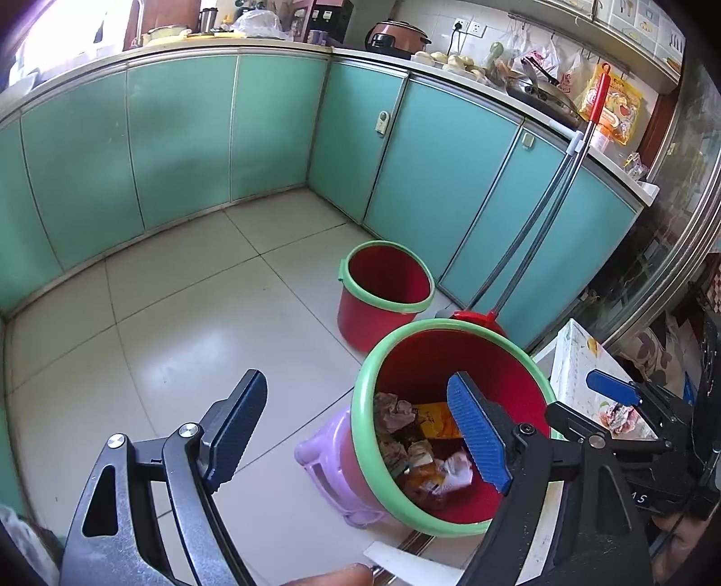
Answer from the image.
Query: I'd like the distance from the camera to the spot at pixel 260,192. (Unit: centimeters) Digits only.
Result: 120.0
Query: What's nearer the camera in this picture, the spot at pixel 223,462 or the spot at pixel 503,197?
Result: spot at pixel 223,462
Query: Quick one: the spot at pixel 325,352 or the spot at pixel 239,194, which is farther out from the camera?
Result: spot at pixel 239,194
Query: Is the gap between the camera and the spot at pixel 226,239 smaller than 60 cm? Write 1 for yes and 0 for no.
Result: 0
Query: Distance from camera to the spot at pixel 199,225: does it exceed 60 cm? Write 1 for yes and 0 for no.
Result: 1
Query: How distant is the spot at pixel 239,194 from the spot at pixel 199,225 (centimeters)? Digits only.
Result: 23.4
